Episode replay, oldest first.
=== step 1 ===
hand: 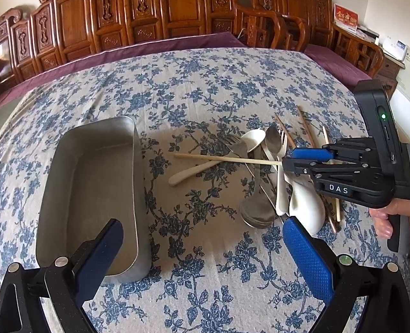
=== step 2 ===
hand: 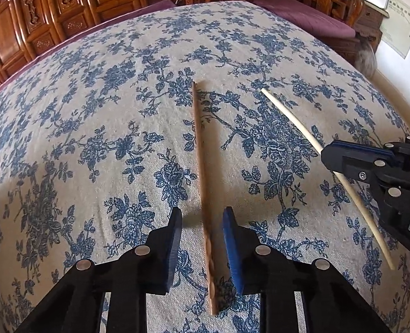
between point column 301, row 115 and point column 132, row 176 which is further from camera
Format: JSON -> {"result": "point column 301, row 115"}
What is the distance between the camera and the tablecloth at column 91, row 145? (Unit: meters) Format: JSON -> {"result_m": 0.166}
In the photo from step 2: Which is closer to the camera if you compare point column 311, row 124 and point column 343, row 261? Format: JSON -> {"result": "point column 343, row 261"}
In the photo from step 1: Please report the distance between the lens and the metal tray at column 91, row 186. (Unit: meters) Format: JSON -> {"result_m": 0.243}
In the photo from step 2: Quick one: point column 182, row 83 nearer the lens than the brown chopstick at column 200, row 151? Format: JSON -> {"result": false}
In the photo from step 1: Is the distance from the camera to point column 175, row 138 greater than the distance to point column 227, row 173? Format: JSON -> {"result": true}
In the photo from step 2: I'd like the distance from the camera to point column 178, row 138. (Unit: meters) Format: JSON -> {"result_m": 0.164}
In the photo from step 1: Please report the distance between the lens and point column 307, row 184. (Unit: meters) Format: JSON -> {"result_m": 0.249}
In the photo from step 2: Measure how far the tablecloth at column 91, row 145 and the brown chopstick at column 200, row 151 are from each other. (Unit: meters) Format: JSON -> {"result_m": 0.106}
